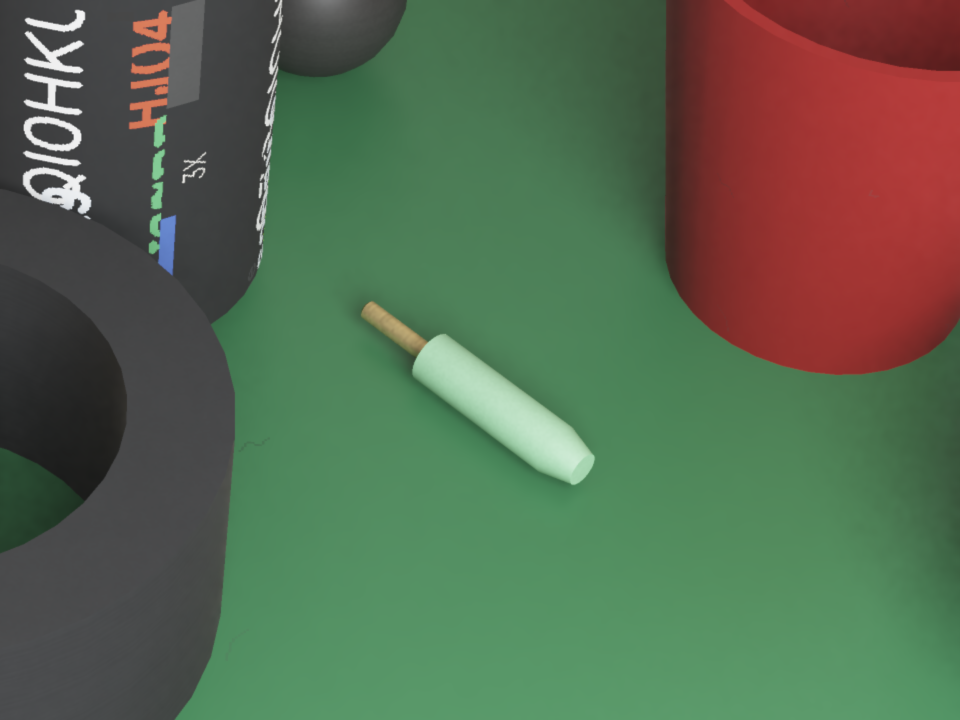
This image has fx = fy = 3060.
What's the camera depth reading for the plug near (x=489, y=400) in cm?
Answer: 58.9cm
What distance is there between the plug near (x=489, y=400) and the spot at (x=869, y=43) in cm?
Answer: 12.1cm
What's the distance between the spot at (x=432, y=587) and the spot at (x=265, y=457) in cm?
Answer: 4.4cm
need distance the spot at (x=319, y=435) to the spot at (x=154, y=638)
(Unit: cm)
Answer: 8.8cm
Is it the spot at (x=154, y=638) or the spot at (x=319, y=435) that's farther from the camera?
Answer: the spot at (x=319, y=435)
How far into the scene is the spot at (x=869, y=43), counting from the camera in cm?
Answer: 64.1cm
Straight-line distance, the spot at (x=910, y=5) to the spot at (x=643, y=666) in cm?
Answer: 16.1cm
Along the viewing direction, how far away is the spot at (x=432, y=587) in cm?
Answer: 56.7cm
